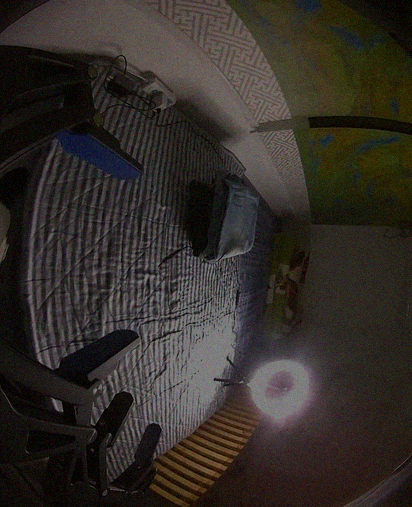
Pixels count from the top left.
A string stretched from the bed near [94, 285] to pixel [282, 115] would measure 73.2 cm.
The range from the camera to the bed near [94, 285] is 36.9 cm.
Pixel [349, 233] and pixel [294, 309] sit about 94.8 cm from each other.
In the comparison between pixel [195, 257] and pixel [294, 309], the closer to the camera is pixel [195, 257].
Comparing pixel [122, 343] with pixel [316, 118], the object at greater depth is pixel [316, 118].
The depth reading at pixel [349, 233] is 145.3 cm.
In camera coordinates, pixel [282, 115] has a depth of 47.6 cm.
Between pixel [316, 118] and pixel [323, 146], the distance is 19.2 cm.
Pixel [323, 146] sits 57.4 cm from the camera.
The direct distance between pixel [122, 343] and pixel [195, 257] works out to 56.9 cm.
